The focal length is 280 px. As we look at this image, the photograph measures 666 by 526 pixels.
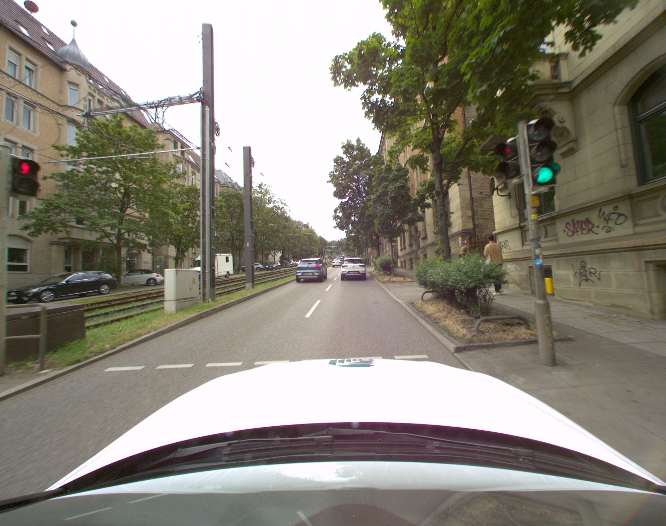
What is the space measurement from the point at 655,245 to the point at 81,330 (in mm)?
9957

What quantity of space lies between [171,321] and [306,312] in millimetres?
3303

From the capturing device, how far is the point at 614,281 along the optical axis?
5.32 metres

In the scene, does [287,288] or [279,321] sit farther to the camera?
[287,288]

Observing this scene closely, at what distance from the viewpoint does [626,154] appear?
4.99 m

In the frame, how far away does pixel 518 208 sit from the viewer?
329 inches

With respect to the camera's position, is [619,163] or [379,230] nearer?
[619,163]

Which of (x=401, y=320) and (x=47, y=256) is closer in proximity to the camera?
(x=401, y=320)

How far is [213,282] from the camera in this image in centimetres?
1044

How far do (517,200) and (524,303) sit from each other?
11.6 ft

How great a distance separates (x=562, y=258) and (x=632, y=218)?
6.06ft

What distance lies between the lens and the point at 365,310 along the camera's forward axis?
8.18 meters

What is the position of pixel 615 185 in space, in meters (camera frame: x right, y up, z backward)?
(5.61, 1.52, -5.14)

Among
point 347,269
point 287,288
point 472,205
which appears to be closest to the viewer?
point 472,205

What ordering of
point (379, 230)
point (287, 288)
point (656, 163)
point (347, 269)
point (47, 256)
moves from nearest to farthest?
1. point (656, 163)
2. point (287, 288)
3. point (379, 230)
4. point (347, 269)
5. point (47, 256)

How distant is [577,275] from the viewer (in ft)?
20.4

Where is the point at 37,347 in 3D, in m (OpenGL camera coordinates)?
(-4.44, -1.25, -4.48)

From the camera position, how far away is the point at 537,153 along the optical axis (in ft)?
10.9

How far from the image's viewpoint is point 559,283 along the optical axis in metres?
6.82

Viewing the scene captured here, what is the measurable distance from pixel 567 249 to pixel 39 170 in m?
10.3

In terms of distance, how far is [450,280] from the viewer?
5020 mm

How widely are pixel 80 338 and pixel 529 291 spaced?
35.0ft

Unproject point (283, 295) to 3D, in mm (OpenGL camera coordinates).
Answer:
(-2106, -1360, -12049)
